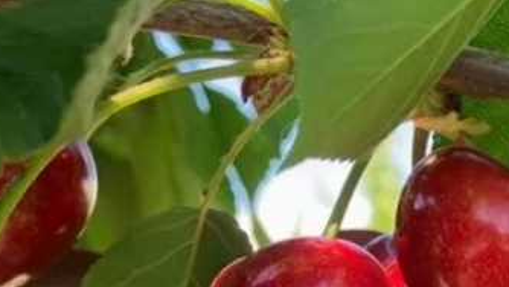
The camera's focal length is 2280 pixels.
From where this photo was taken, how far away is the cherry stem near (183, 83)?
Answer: It's about 10 inches away.
